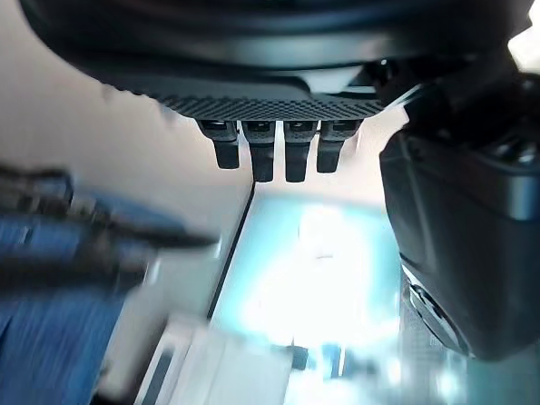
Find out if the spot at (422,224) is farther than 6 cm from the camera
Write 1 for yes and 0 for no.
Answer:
1
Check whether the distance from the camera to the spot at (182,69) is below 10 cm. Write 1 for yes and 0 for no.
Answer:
1
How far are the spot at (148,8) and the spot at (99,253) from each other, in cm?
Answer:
17.7 cm
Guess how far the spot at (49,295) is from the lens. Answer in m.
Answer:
0.150 m
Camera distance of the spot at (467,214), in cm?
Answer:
6.2 cm
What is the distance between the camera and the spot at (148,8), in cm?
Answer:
4.8 cm
